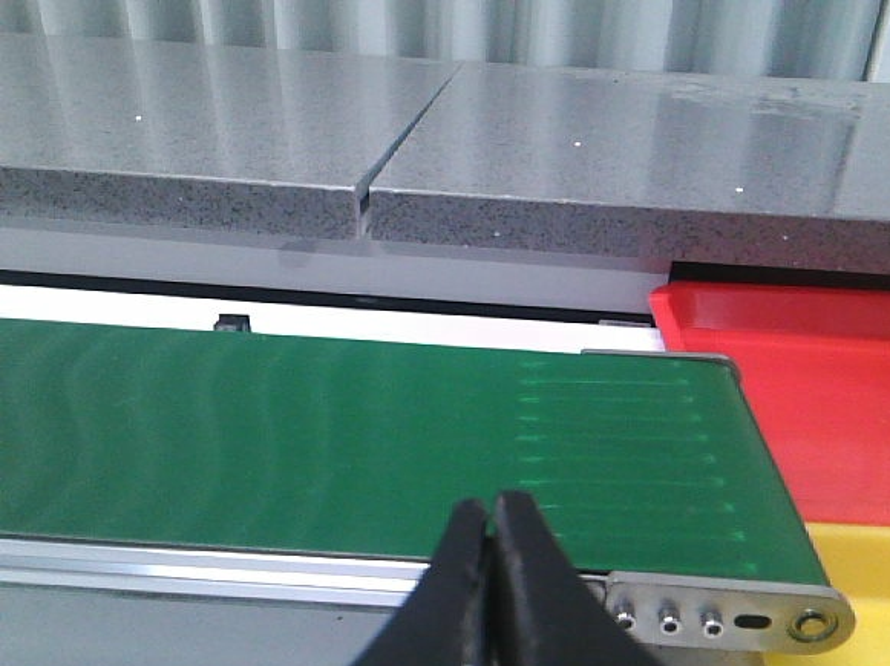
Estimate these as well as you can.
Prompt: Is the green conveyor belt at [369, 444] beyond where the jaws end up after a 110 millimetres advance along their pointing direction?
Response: yes

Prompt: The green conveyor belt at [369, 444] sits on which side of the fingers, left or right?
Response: left

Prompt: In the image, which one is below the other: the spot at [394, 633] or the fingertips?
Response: the spot at [394, 633]

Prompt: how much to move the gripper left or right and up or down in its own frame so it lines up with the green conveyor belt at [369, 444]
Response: left 51 millimetres / down 73 millimetres

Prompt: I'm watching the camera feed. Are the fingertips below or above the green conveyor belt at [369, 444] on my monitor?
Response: below

